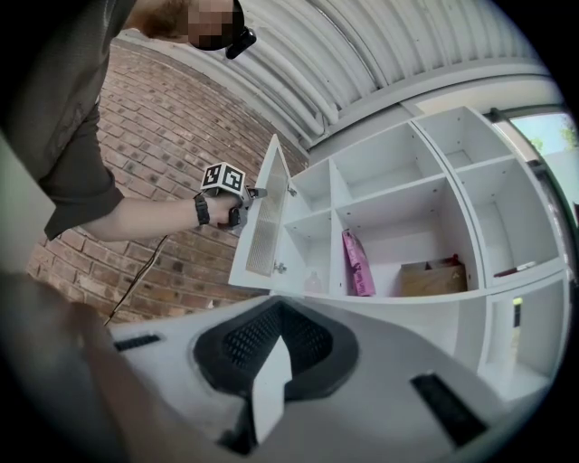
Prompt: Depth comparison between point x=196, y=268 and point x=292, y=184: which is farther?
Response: Point x=292, y=184.

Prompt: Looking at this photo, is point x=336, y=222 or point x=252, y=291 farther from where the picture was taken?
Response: Point x=252, y=291.

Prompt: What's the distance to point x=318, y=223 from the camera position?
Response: 608 mm.

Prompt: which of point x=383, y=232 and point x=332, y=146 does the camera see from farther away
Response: Point x=332, y=146.

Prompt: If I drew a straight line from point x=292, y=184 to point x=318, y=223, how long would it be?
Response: 329 mm.

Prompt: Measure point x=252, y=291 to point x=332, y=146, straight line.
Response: 1359 mm.

